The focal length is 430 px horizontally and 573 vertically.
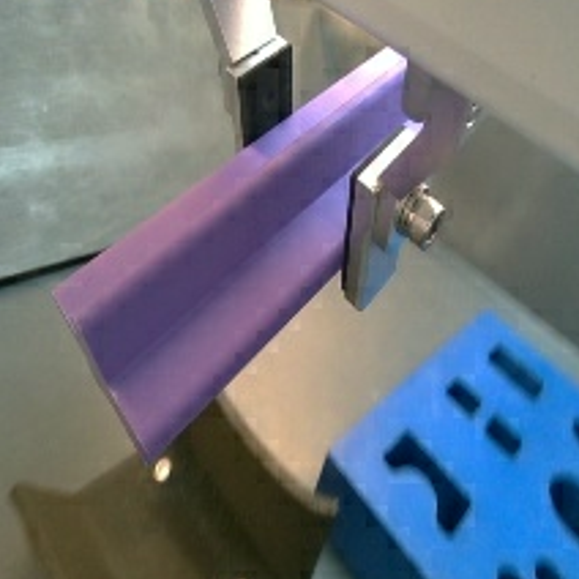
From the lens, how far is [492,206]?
0.532 meters

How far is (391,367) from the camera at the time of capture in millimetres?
392

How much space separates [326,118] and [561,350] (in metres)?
0.453

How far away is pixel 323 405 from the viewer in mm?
342

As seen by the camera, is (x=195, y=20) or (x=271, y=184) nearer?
(x=271, y=184)

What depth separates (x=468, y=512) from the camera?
0.248 meters

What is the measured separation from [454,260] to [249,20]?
0.478 m

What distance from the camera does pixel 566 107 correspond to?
0.062m

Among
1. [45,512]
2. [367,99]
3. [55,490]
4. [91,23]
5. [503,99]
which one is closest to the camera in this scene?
[503,99]

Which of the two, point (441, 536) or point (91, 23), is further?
point (91, 23)

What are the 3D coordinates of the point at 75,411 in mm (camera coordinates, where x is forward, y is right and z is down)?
(285, -145, 62)

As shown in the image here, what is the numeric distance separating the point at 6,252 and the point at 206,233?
29.7 centimetres

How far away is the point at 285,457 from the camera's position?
0.301 meters

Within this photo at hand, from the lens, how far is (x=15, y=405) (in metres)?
0.277

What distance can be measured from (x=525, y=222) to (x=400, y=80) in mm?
413

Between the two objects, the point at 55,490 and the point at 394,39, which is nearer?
the point at 394,39

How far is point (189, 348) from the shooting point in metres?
0.121

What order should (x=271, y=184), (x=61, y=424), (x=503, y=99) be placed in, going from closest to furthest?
1. (x=503, y=99)
2. (x=271, y=184)
3. (x=61, y=424)

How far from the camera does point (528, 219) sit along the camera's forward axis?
1.669 feet

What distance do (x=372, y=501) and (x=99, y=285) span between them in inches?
7.14

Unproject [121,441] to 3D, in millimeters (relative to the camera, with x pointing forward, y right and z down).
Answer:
(279, -111, 75)

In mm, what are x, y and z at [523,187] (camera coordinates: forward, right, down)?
(510, 281, -92)

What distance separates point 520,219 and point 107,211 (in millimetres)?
463
